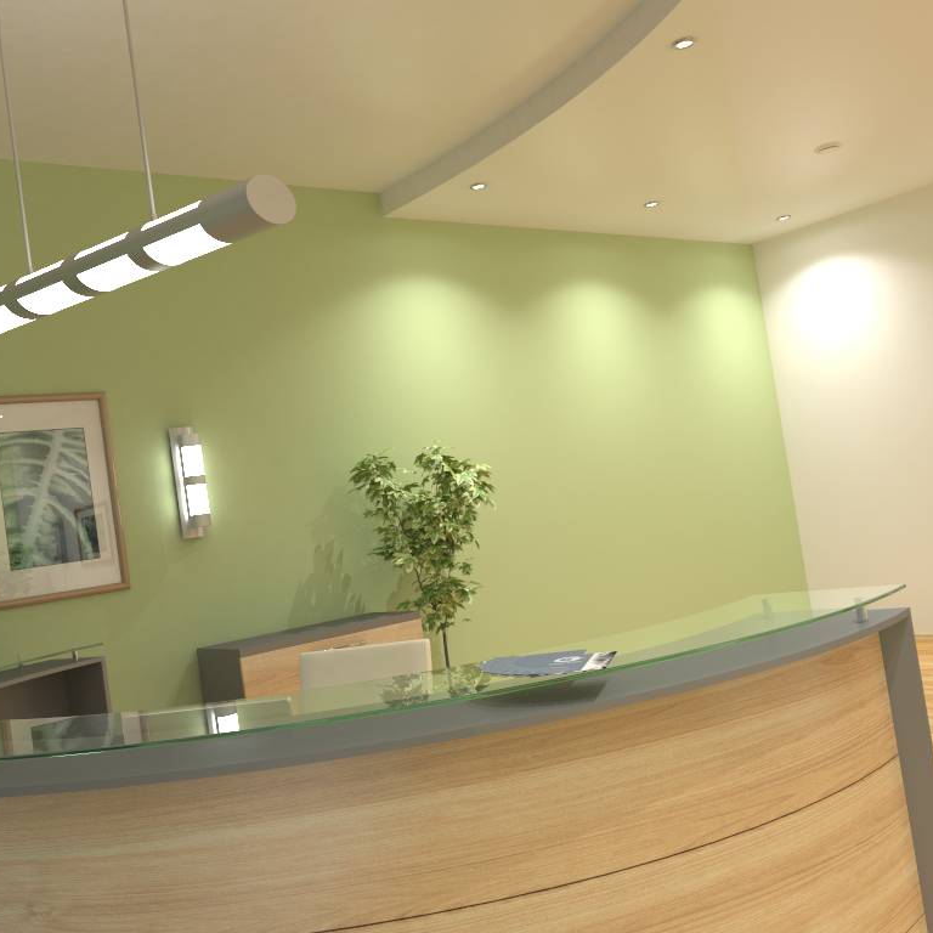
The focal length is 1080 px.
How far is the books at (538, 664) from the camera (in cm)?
227.4
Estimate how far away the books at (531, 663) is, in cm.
224.0
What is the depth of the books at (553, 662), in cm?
220.4
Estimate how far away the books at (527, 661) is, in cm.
231.0
